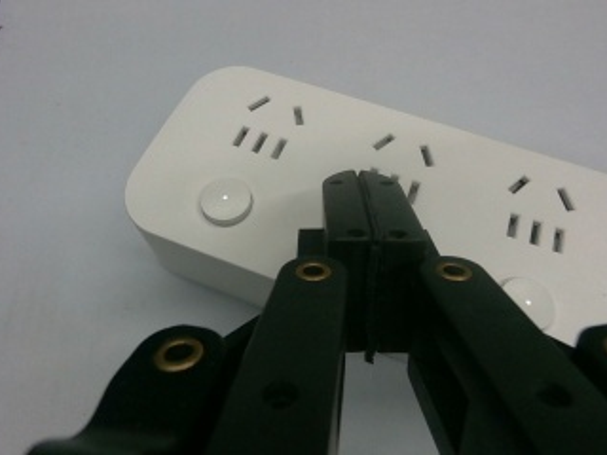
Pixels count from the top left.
Q: From the camera's view, the round white push button seen at 226,196 is on which side of the power strip: left or right?
A. right
B. left
A: B.
Q: Which border of the frame, right or left, lies furthest from the power strip?
A. left
B. right
A: A.
